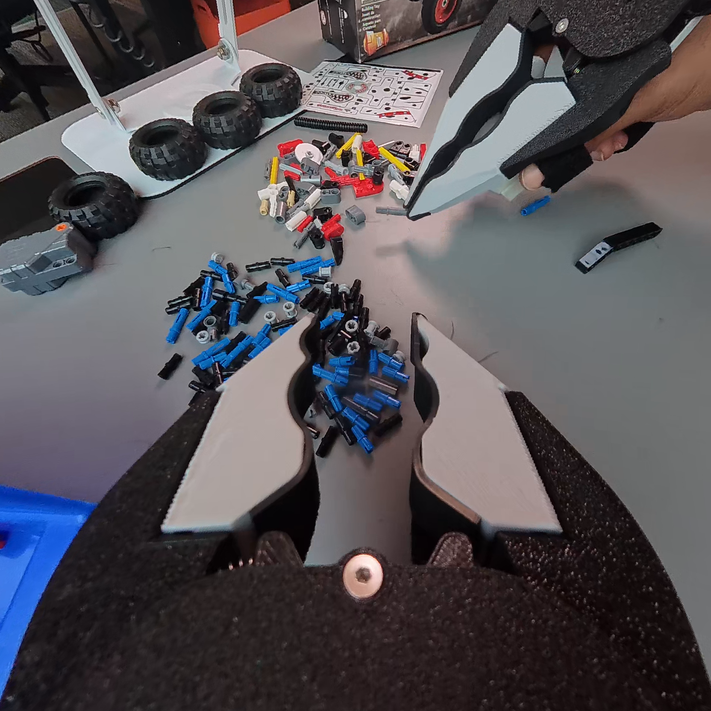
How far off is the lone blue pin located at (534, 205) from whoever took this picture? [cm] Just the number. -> 24
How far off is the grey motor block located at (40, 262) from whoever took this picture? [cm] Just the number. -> 23
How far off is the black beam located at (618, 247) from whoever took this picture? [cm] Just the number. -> 21
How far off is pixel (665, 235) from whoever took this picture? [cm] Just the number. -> 22
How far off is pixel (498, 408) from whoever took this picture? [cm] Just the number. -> 9
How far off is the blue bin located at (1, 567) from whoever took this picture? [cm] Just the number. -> 16
